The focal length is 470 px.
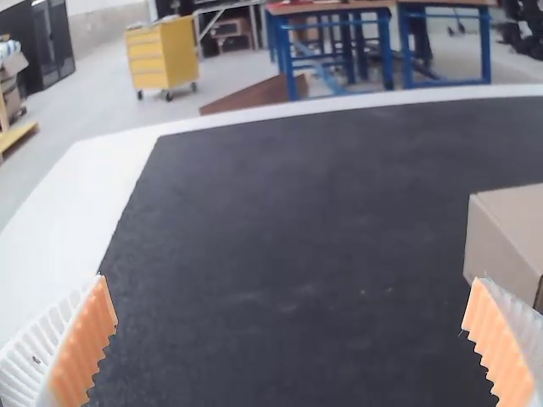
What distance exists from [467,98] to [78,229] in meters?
0.822

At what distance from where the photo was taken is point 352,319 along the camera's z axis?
0.392m

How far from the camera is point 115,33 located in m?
7.440

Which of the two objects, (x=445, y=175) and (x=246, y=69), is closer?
(x=445, y=175)

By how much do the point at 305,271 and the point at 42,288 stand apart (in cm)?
32.9

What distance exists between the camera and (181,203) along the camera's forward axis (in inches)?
24.99

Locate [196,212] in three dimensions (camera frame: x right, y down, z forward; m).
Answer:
(-0.126, 0.001, 0.605)

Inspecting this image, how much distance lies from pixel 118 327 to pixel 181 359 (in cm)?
8.5

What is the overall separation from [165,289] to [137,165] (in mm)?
417

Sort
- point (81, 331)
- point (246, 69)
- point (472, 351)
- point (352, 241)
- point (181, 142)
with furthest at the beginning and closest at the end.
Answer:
point (246, 69) → point (181, 142) → point (352, 241) → point (472, 351) → point (81, 331)

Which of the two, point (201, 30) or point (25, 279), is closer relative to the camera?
point (25, 279)

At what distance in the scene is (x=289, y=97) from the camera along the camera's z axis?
288.2cm

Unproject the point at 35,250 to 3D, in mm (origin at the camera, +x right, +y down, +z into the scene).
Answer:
(-378, 57, 588)

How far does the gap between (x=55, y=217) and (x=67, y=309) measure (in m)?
0.661

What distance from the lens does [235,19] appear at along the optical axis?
588.0 cm

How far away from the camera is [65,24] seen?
244.55 inches

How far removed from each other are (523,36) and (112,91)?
217.21 inches

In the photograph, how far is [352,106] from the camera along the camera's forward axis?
968mm

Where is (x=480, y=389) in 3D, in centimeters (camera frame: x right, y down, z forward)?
(13.9, 13.2, 29.8)

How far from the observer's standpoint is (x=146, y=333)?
398 millimetres

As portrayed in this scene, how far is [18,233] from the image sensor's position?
0.645m

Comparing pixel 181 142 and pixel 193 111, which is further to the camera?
pixel 193 111

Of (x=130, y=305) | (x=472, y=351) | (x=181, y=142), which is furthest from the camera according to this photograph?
(x=181, y=142)
